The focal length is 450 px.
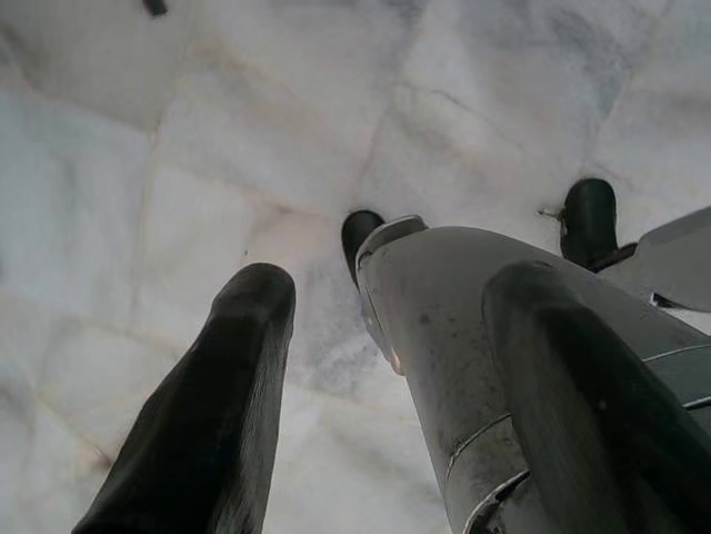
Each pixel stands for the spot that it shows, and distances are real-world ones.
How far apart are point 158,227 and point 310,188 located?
206 mm

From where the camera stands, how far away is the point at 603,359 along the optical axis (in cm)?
6.6

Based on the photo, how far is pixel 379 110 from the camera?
0.561 m

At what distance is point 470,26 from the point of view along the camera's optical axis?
0.544 meters

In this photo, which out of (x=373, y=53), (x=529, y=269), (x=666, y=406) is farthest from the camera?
(x=373, y=53)

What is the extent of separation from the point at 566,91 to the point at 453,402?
58.2cm

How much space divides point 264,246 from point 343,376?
205 mm

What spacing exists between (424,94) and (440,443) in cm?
52.4

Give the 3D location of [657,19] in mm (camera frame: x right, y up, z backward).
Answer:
(371, 309, -547)

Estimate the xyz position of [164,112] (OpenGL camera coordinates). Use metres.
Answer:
(-0.238, 0.196, -0.556)

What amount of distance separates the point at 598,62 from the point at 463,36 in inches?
6.97

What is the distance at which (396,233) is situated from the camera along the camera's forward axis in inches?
19.06

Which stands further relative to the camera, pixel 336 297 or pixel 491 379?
pixel 336 297

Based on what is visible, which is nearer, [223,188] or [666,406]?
[666,406]

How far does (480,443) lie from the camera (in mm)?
99

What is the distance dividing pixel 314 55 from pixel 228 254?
0.273m

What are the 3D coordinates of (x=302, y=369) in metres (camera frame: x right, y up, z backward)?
(-0.072, -0.136, -0.611)

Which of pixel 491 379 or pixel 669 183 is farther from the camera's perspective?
pixel 669 183

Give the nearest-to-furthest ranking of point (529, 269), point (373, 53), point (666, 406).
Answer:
point (666, 406)
point (529, 269)
point (373, 53)

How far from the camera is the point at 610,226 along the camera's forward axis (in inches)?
22.06

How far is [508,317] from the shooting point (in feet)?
0.285

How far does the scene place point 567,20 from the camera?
552mm

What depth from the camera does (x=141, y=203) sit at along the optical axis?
578 millimetres
